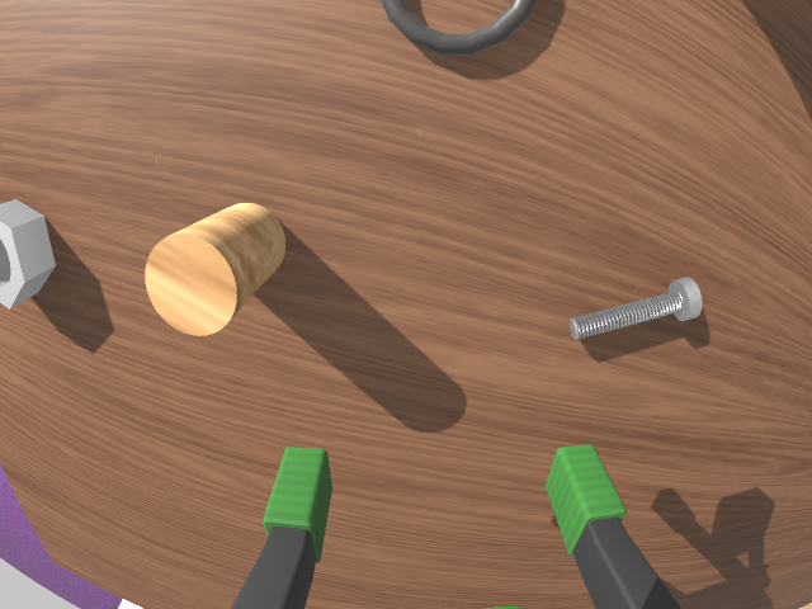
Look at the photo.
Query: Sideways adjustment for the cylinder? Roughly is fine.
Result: 0.05 meters left.
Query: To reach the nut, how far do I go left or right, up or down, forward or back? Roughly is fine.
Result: 0.16 meters left, then 0.04 meters up, then 0.05 meters forward.
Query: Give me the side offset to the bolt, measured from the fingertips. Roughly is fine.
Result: 0.07 meters right.
